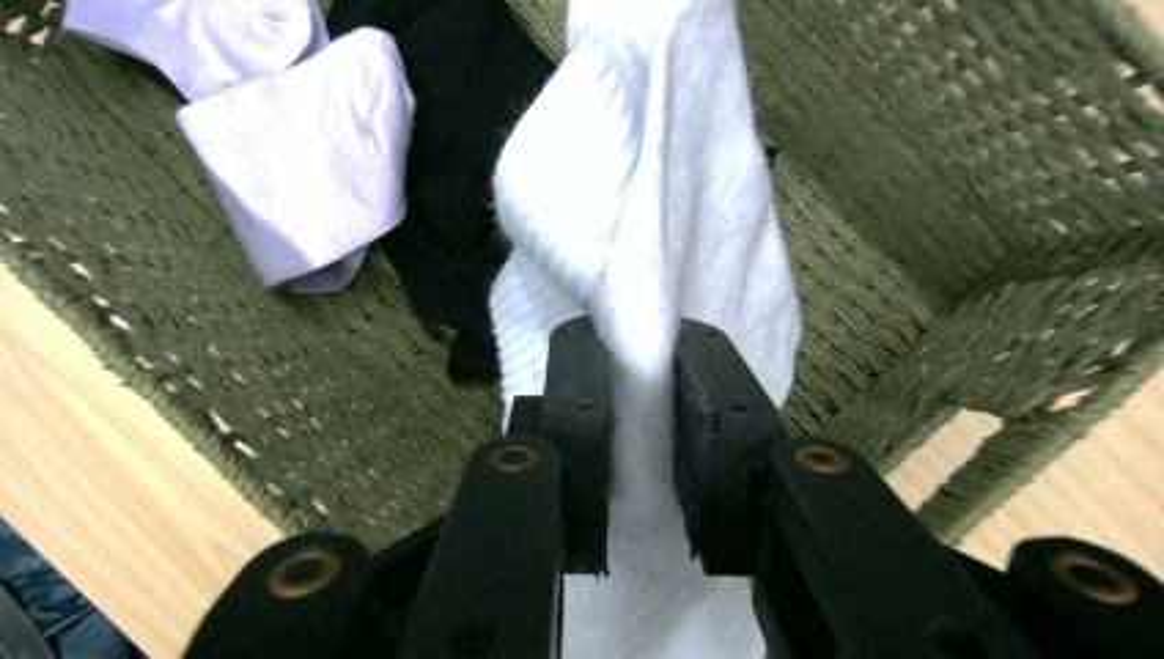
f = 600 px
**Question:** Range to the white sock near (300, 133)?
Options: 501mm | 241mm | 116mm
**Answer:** 241mm

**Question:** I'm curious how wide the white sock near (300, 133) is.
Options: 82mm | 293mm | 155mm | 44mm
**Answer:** 82mm

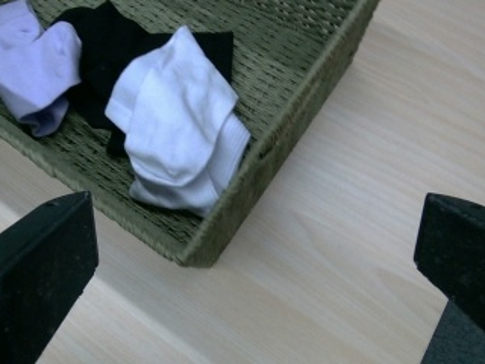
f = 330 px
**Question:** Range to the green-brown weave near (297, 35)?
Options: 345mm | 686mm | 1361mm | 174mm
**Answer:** 345mm

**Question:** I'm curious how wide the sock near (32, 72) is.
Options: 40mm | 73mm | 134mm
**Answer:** 73mm

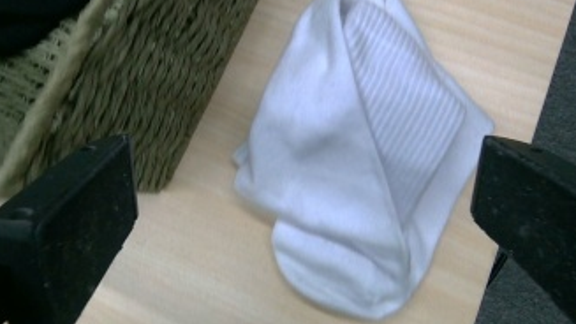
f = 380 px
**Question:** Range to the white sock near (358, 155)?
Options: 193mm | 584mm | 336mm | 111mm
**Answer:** 193mm

